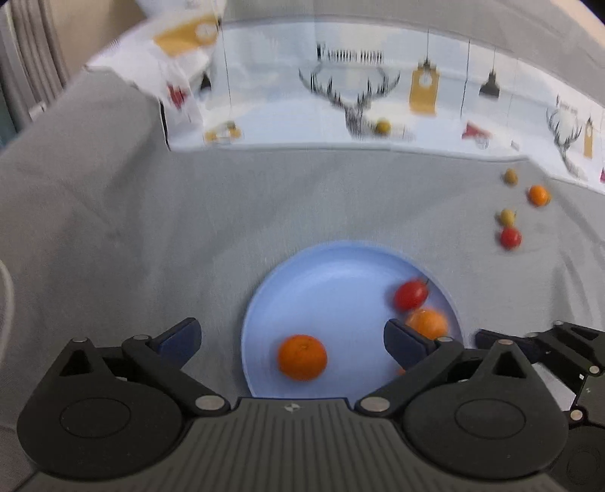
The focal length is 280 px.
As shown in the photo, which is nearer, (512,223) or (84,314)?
(84,314)

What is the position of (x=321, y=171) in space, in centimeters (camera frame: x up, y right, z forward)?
(11.0, 3.5, 36.8)

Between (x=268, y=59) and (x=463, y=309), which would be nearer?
(x=463, y=309)

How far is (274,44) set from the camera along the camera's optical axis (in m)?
0.390

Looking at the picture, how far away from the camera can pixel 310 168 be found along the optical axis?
0.371 m

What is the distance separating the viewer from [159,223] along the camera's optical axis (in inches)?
11.63

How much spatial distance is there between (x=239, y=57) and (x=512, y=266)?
0.537 metres

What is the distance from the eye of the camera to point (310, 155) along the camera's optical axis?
0.388 m

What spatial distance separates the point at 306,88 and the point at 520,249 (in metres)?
0.445

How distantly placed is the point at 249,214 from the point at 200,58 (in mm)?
307

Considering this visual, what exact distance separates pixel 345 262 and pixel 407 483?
23.8cm

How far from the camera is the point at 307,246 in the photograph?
0.292 meters

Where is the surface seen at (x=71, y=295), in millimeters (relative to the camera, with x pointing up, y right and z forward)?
(-32, -172, 164)

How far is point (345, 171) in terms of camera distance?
1.217 ft

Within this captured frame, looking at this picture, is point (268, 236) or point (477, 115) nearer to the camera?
point (268, 236)

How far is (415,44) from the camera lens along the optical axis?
381 millimetres

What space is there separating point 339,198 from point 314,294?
0.139 metres

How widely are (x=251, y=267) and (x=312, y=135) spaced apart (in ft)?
0.850

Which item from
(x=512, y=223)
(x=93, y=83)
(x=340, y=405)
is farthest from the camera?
(x=512, y=223)

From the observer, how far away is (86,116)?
8.18 inches

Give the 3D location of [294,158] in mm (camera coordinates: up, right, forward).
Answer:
(134, -1, 384)

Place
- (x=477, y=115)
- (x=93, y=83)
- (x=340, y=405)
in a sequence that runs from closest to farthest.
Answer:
(x=340, y=405)
(x=93, y=83)
(x=477, y=115)

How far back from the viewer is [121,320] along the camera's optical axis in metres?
0.215
